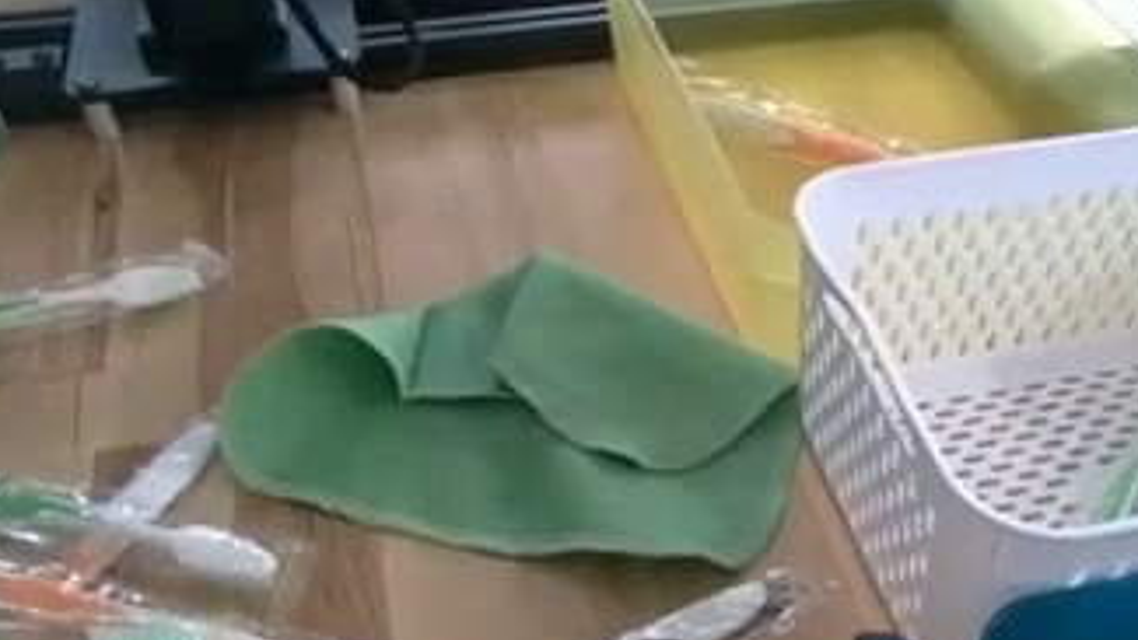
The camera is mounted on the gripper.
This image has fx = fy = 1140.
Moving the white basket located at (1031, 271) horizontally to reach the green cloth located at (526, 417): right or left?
Left.

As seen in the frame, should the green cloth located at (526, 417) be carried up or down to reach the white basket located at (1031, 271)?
Up.

